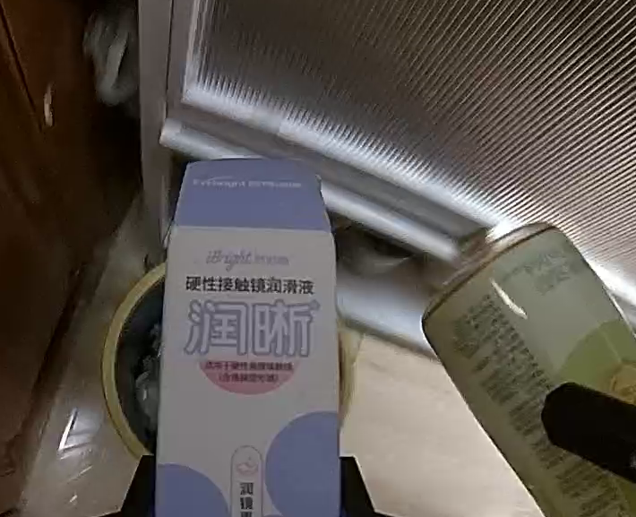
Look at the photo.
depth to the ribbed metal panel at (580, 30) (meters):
0.210
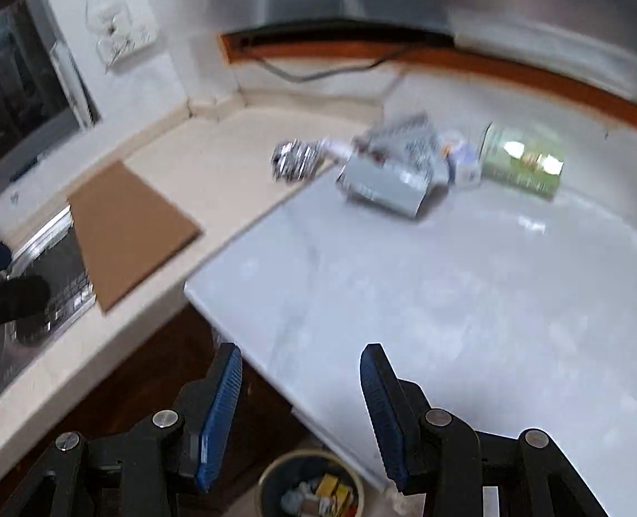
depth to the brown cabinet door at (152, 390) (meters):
0.429
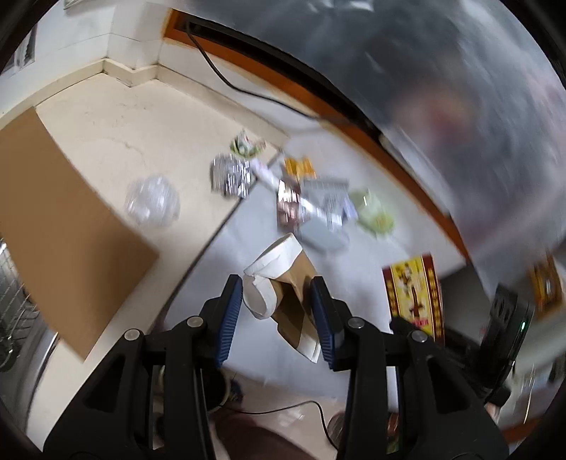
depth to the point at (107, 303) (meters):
0.169
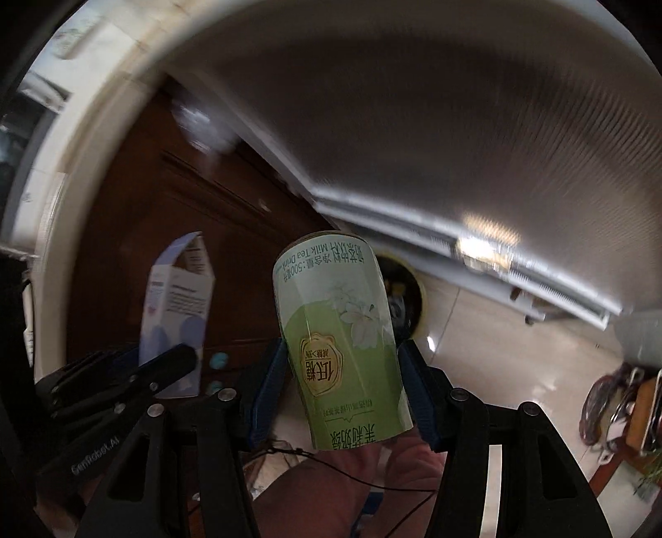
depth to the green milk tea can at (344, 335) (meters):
0.115
